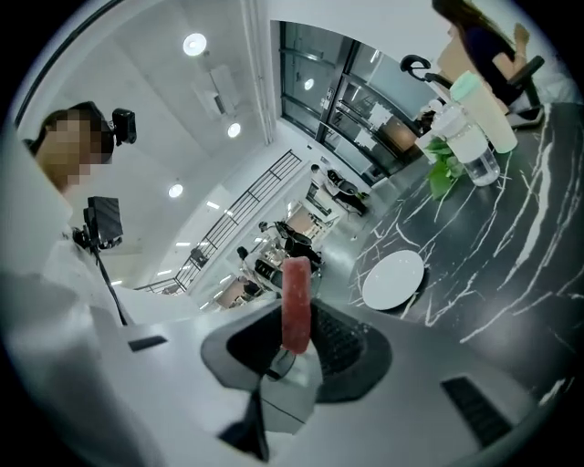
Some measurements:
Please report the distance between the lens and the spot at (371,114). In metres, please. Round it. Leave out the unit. 2.4
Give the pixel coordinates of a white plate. (394,279)
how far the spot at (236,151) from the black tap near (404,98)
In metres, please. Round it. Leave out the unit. Not in the image
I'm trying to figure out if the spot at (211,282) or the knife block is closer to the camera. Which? Knife block not found
